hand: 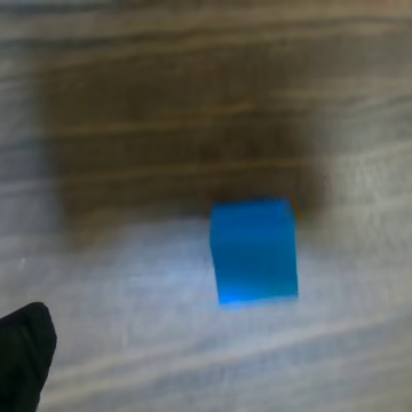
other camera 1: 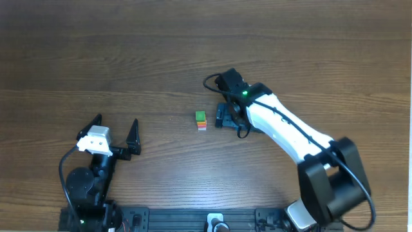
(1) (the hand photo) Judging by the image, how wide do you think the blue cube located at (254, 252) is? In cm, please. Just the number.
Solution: 2.5
